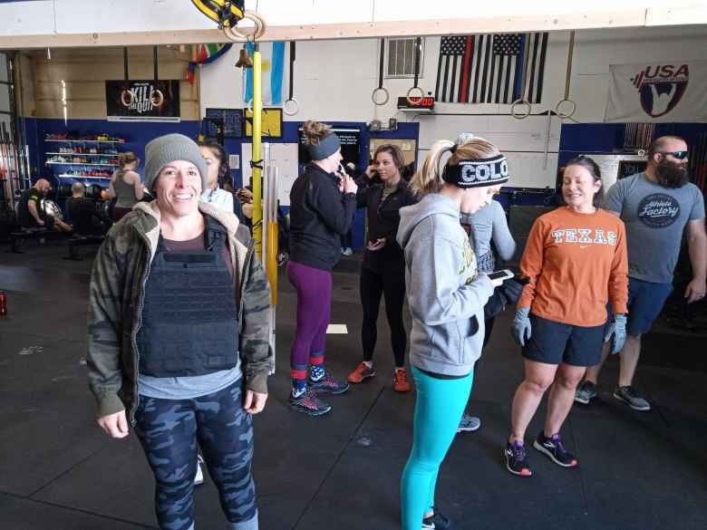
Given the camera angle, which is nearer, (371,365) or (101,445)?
(101,445)

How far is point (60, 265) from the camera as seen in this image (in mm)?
7207

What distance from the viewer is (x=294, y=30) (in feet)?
10.8

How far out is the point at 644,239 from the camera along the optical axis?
111 inches

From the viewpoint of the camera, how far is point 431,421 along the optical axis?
5.46ft

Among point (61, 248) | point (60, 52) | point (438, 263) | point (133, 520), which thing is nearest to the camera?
point (438, 263)

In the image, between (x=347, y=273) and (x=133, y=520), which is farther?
(x=347, y=273)

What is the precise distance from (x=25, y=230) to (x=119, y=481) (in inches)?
301

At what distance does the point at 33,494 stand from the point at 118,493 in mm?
345

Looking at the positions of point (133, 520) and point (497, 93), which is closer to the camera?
point (133, 520)

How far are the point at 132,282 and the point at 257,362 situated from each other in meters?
0.45

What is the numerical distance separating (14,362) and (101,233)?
208 inches

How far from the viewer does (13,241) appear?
8.08 m

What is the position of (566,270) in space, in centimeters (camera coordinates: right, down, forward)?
(91, 2, 219)

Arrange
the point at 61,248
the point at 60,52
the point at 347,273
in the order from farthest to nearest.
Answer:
the point at 60,52, the point at 61,248, the point at 347,273

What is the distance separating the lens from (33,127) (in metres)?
10.4

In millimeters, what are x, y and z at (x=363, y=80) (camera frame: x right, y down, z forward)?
(173, -3065, 8508)

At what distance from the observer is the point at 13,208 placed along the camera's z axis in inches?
402

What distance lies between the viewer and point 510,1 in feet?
9.86

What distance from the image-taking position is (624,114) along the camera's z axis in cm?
714

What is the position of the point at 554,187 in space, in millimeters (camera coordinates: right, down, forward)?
(3009, -1168, 7691)

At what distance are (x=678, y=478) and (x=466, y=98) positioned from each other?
21.8ft

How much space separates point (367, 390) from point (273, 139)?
6.76 m
